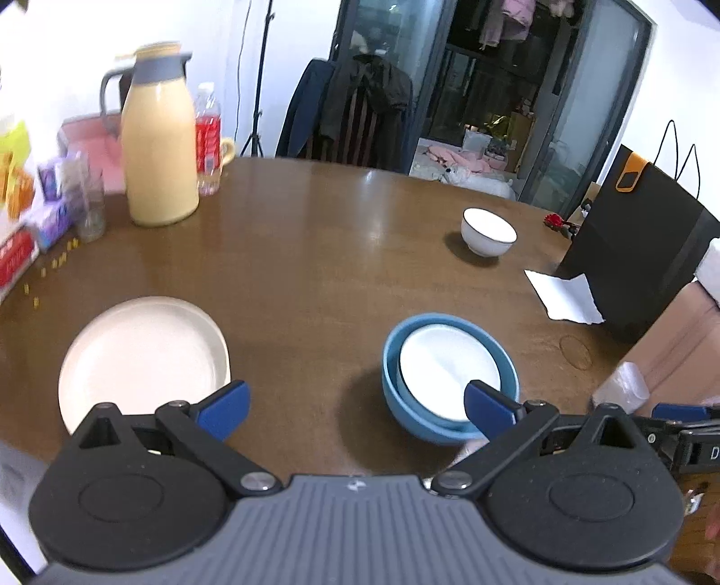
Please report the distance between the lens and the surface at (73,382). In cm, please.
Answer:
Looks like 25.7 centimeters.
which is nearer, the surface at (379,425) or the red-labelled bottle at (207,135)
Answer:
The surface at (379,425) is the nearer one.
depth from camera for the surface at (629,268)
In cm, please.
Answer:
49.0 centimeters from the camera.
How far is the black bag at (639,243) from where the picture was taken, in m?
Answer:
Close to 0.465 meters.
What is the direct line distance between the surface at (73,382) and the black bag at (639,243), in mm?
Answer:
The distance is about 887 millimeters.
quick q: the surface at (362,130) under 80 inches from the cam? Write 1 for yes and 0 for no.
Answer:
1
